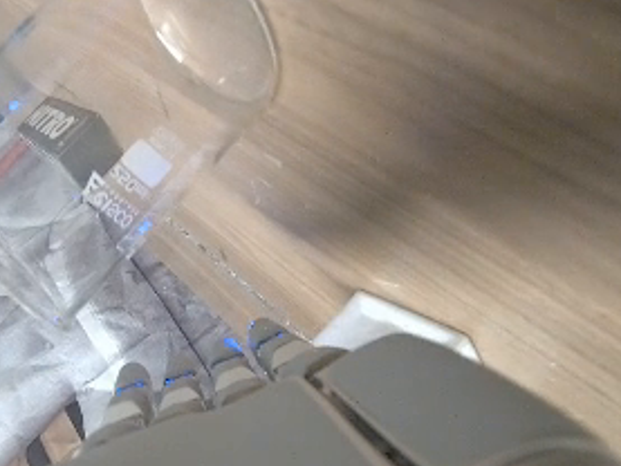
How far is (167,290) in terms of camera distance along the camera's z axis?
27.17 inches

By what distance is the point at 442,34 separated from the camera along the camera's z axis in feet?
0.376

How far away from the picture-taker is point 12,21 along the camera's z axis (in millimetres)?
326

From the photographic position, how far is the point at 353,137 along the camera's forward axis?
0.522 ft

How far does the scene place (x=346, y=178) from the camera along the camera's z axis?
0.587 ft

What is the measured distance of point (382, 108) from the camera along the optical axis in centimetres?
14.2

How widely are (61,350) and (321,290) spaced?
0.538 meters

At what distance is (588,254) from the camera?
0.133 metres

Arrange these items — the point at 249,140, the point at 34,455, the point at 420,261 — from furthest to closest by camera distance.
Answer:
1. the point at 34,455
2. the point at 249,140
3. the point at 420,261

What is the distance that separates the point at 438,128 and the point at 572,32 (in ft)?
0.122

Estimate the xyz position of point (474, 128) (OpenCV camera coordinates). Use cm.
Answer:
(3.2, -2.0, 12.7)

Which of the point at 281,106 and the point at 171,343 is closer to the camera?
the point at 281,106

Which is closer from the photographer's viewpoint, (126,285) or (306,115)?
(306,115)

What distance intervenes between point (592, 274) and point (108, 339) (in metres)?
0.643

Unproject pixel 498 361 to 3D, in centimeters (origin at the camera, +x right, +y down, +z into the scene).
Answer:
(6.1, 4.2, 20.0)

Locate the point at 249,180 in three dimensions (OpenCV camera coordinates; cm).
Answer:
(-2.9, -2.2, 23.8)

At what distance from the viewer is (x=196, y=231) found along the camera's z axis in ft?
1.297

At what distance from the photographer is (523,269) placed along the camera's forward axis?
153mm

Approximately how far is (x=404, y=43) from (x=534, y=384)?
0.123m

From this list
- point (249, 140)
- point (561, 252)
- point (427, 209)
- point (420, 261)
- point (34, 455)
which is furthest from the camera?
point (34, 455)

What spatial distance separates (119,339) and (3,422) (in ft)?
0.691

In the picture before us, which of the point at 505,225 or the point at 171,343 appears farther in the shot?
the point at 171,343
